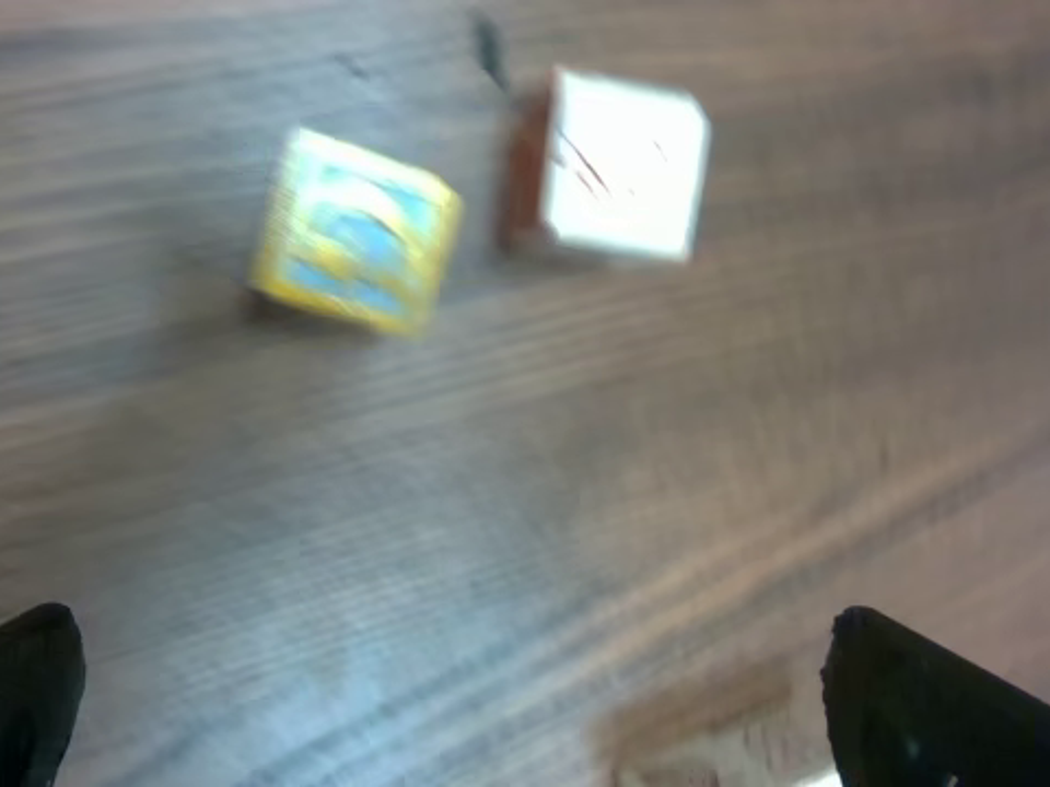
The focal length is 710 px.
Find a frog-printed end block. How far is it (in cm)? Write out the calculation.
Location: (364, 210)
Edges: (330, 316), (383, 158)
Size in the image = √((383 - 330)² + (316 - 158)²) = 167 px
True size ≈ 3.0 cm
Depth = focal length · true size / size in the image = 710 · 3.0 / 167 = 12.8 cm
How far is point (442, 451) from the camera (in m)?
0.170
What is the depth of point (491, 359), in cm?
16.9
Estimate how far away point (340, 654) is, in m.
0.172
